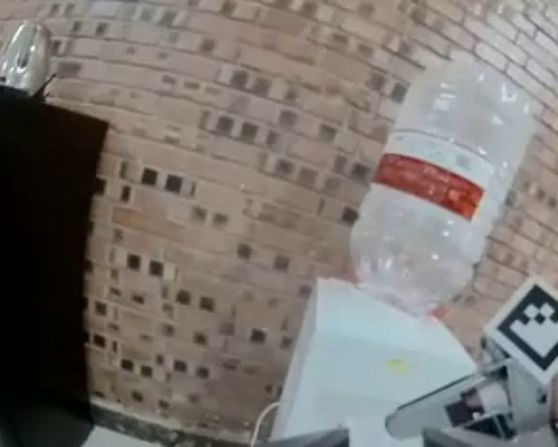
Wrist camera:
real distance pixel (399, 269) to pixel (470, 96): 11.8 inches.
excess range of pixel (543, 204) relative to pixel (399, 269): 10.2 inches.
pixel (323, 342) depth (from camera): 15.7 inches.
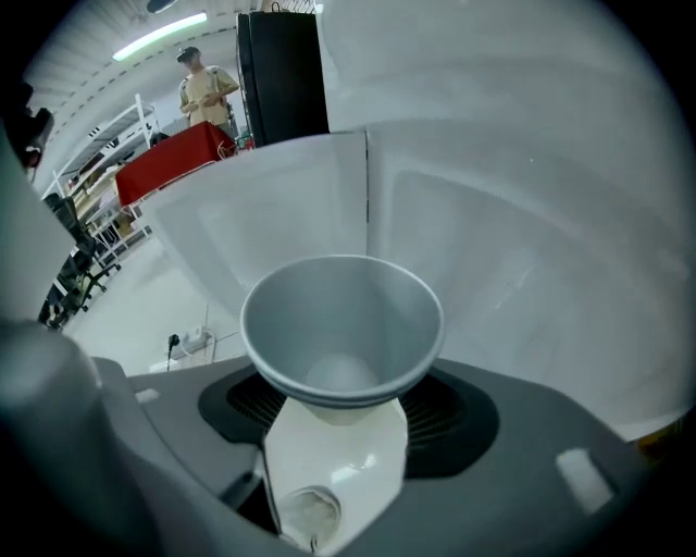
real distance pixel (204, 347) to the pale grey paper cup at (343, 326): 22.3 inches.
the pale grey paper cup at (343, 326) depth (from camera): 4.1 inches.
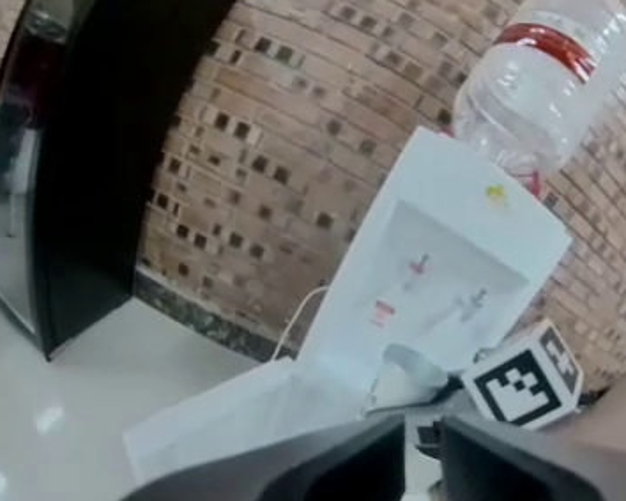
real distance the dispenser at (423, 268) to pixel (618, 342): 47.4 inches.
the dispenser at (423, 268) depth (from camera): 14.0 inches.
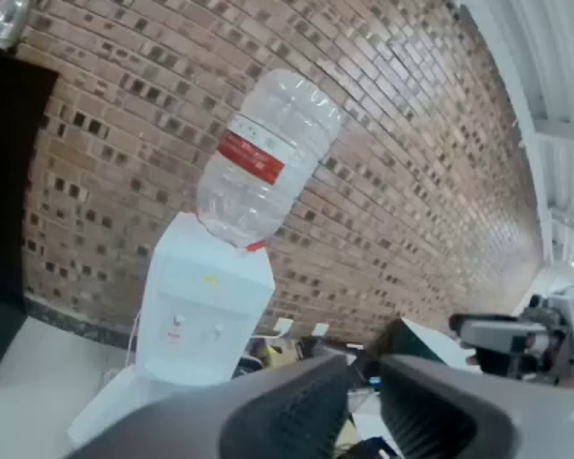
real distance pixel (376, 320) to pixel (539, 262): 151.8 inches.
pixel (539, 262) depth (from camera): 87.2 inches.
